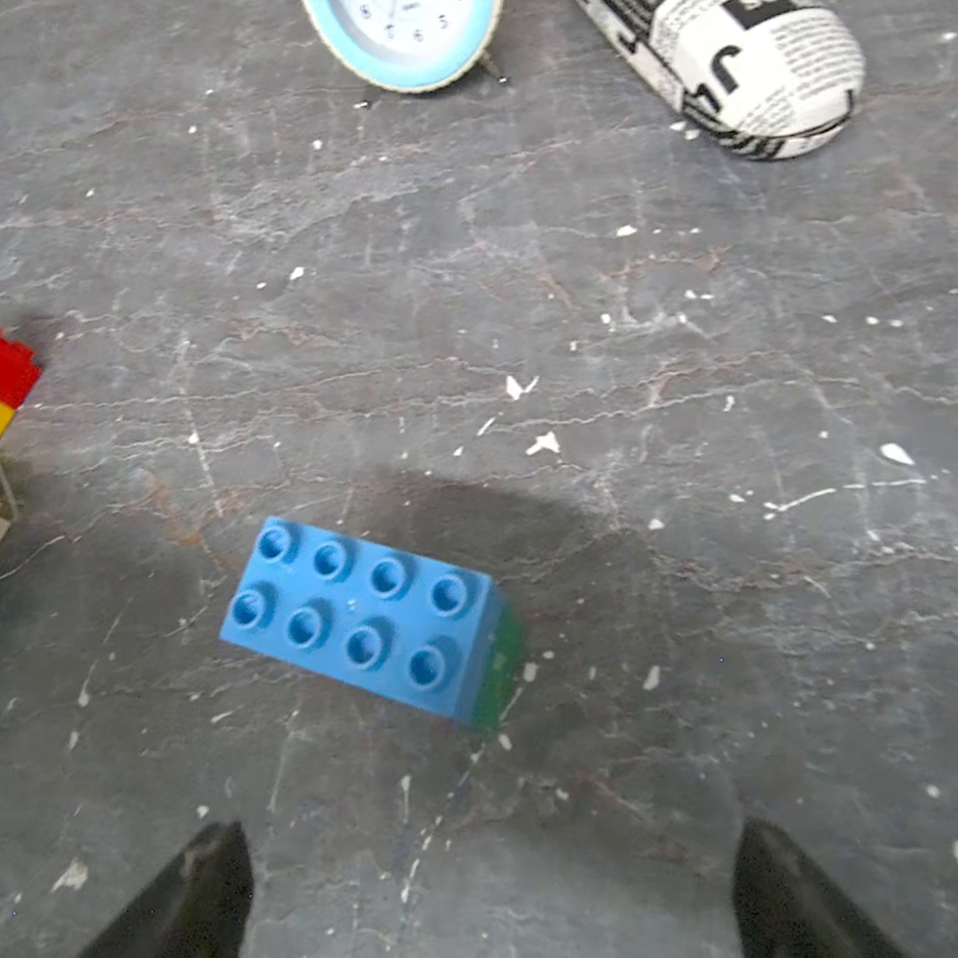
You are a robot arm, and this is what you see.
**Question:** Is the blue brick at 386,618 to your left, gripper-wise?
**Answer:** yes

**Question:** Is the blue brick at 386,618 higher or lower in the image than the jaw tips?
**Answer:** In the image, the blue brick at 386,618 appears higher than the jaw tips.

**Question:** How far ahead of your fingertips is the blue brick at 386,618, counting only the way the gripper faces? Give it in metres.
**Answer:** Something like 0.065 m.

